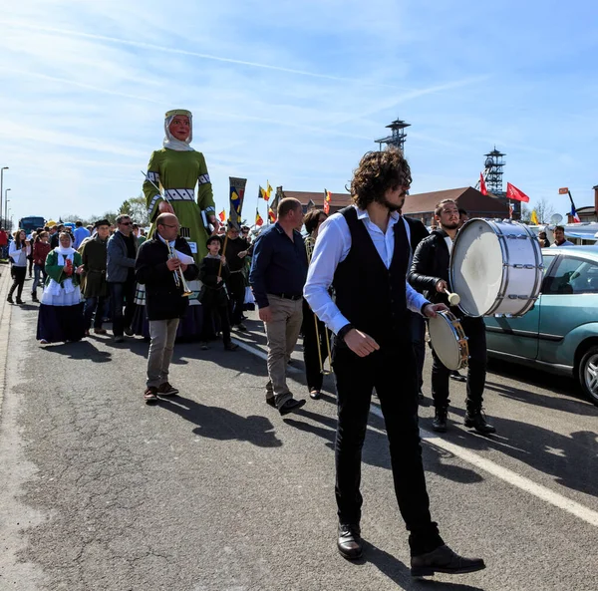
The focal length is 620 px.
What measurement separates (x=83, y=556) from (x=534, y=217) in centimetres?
2560

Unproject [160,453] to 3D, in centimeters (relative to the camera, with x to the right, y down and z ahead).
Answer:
(-102, 117, 455)

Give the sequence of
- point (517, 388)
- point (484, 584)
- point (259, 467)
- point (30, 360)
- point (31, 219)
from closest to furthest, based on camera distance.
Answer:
point (484, 584)
point (259, 467)
point (517, 388)
point (30, 360)
point (31, 219)

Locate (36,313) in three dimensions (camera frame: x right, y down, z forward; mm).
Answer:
(-5587, 382, 13094)

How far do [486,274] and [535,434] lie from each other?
1464 mm

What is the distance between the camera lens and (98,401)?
19.7 ft

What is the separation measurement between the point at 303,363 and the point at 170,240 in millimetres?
2668

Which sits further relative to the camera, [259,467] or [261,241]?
[261,241]

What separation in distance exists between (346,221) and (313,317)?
11.4 feet

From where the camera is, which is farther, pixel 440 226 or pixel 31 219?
pixel 31 219

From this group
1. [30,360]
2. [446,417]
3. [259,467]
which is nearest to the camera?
[259,467]

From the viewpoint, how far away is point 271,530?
3336mm

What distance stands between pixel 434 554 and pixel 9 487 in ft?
8.94

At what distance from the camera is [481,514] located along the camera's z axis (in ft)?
11.5

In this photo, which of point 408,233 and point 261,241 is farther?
point 261,241

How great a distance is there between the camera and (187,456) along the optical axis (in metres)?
4.50

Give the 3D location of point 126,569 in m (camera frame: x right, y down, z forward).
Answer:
(-0.83, 1.31, 2.95)

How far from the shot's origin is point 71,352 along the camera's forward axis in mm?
8695

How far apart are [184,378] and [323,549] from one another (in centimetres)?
422

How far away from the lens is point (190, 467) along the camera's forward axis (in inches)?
168

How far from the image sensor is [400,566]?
2.98 m

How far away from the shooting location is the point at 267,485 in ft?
13.0

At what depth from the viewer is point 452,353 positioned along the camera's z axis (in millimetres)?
3943
